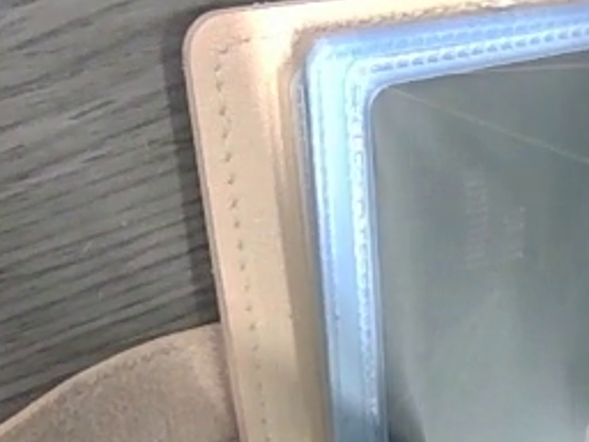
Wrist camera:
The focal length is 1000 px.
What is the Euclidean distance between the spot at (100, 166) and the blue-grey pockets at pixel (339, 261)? 1.3 inches.
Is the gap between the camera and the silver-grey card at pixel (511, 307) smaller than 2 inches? No.
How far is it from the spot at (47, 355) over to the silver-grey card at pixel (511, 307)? 2.6 inches.
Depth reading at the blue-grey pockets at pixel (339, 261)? 5.2 inches.
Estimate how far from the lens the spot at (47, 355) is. 5.2 inches.
